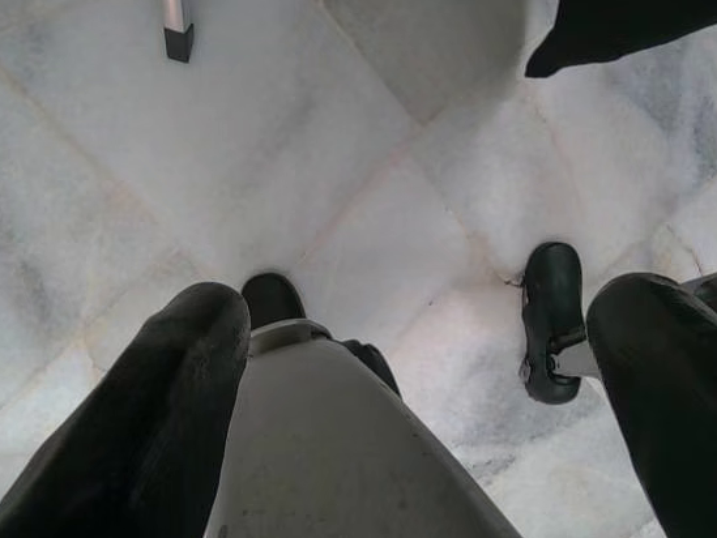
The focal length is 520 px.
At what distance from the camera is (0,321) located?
22.24 inches

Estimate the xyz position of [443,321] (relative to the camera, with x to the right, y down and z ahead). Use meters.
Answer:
(0.100, 0.062, 0.613)

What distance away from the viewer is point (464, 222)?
603mm

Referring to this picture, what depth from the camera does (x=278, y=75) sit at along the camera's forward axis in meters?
0.565

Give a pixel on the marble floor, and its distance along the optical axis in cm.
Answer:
[392, 169], 58.9 cm

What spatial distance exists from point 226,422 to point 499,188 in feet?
1.820

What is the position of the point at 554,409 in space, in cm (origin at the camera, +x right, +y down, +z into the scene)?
(24.4, 17.4, 63.8)

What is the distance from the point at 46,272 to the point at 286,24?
14.29 inches

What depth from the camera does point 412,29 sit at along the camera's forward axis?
575 mm

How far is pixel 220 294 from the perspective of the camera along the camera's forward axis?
98 millimetres

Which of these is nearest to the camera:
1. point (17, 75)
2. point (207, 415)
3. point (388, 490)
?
point (207, 415)

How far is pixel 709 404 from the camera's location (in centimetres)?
6.6

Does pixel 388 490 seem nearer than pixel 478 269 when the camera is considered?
Yes

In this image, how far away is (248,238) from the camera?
579 millimetres

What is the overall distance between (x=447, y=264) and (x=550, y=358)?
0.156 meters

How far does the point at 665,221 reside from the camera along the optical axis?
2.062 ft

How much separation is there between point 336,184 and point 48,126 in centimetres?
29.6

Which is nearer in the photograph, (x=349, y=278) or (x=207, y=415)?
(x=207, y=415)
